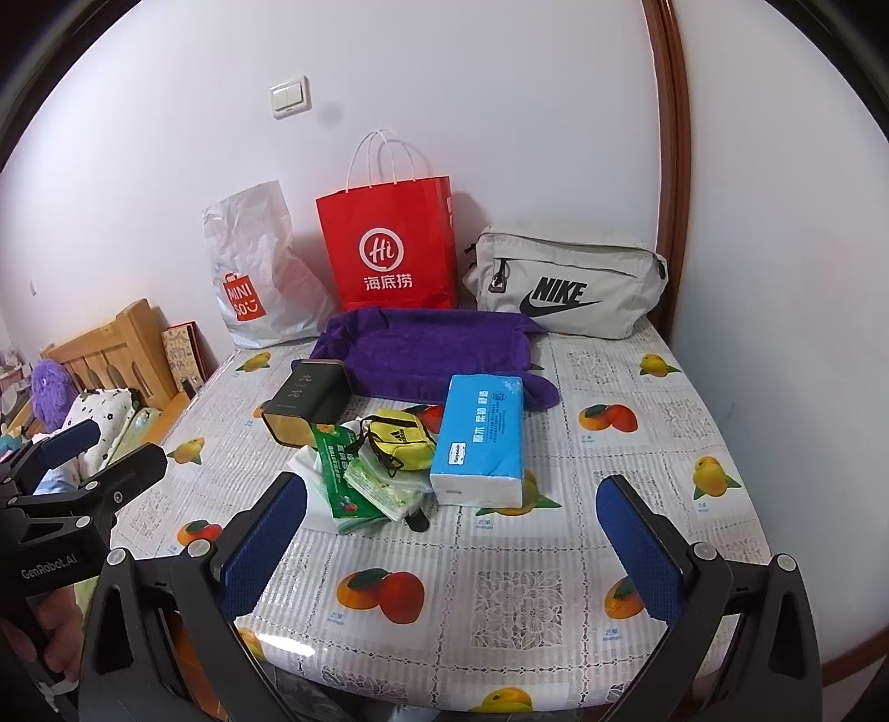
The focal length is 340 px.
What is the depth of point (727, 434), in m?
0.496
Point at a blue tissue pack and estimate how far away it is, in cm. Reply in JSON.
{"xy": [477, 465], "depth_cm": 31.3}
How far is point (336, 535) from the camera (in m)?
0.317
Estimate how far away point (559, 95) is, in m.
0.485
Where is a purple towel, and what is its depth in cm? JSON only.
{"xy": [405, 354], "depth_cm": 57.4}
